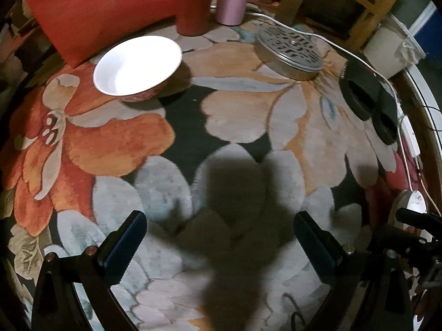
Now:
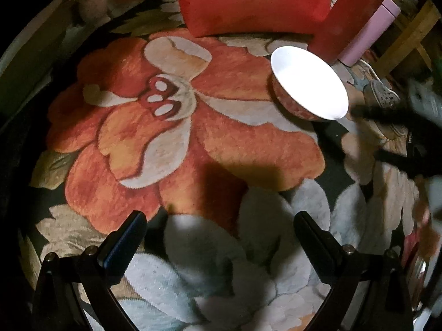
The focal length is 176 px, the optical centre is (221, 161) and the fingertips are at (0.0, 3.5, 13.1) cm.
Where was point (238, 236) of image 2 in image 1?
[96, 221]
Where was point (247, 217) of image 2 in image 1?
[100, 204]
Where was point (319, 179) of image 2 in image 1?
[168, 152]
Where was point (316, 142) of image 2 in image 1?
[164, 117]
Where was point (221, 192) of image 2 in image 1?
[80, 187]
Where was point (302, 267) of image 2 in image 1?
[166, 249]
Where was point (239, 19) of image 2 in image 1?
[94, 39]
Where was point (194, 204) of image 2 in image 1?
[67, 201]
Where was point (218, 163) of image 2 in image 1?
[77, 166]
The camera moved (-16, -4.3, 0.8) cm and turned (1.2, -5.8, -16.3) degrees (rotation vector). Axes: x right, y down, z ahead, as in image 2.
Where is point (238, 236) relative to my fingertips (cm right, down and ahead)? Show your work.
Same point in image 1: (96, 221)
Lens distortion: too large to triangulate
Depth by eye ≈ 16.4 cm
Right of the camera ≈ 1.7 cm
Down from the camera ≈ 7.4 cm
From the fingertips = (right, down, depth) - fingertips = (1.7, 7.4, 16.4) - (0.0, 3.5, 13.1) = (1.7, 3.9, 3.3) cm
If I closed now, would that point be between the fingertips? no
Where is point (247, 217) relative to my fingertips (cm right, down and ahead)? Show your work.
Same point in image 1: (100, 204)
Lens distortion: too large to triangulate
Depth by eye ≈ 17.0 cm
Right of the camera ≈ 2.6 cm
Down from the camera ≈ 5.6 cm
From the fingertips = (right, down, depth) - fingertips = (2.6, 5.6, 17.0) - (0.0, 3.5, 13.1) = (2.6, 2.1, 3.9) cm
If I closed now, would that point be between the fingertips? no
